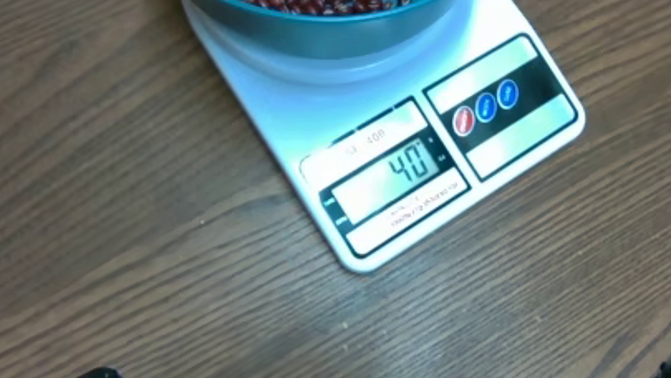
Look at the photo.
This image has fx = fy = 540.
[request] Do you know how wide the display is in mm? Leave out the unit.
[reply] 19
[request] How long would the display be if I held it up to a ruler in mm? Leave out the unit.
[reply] 51
